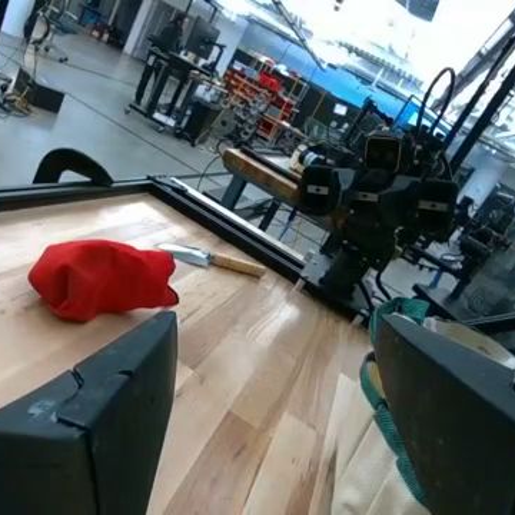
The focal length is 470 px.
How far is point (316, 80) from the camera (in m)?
4.392
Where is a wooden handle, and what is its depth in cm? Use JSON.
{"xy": [225, 262], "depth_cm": 65.4}
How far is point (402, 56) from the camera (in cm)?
422.6
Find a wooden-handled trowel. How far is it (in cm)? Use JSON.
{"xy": [190, 255], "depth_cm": 61.5}
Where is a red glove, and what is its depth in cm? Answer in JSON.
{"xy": [95, 276], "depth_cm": 38.4}
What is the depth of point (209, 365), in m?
0.431
